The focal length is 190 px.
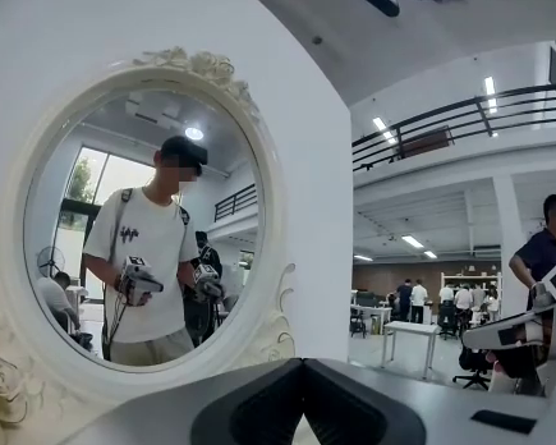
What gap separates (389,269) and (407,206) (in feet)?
8.290

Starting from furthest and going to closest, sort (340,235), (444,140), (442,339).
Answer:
1. (442,339)
2. (444,140)
3. (340,235)

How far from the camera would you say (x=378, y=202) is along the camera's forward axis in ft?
8.622

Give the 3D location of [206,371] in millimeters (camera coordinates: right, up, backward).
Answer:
(-135, -251, -267)

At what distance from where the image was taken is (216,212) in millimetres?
414

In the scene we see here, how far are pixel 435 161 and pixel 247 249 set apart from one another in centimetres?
248.2

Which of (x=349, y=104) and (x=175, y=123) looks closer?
(x=175, y=123)

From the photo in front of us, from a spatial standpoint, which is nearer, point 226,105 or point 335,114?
point 226,105

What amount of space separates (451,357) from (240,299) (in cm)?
397.9

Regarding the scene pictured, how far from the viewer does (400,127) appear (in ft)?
8.418

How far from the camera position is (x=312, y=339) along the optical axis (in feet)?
1.595

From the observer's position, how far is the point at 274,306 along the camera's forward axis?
0.395m

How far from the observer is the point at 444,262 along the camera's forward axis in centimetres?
399.8

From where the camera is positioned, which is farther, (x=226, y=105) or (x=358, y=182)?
(x=358, y=182)

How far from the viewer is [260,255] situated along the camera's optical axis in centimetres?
42.4

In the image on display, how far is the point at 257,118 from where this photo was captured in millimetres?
447

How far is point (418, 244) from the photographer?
3.735m

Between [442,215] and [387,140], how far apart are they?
5.463 feet

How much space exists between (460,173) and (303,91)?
2.130m

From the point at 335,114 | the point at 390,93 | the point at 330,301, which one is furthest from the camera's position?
the point at 390,93

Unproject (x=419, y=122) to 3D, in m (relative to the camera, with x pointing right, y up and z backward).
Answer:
(2.135, 1.702, -2.482)

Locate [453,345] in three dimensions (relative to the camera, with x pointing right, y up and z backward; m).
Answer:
(3.525, -2.355, -2.383)

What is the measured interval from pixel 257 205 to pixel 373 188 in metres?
2.539
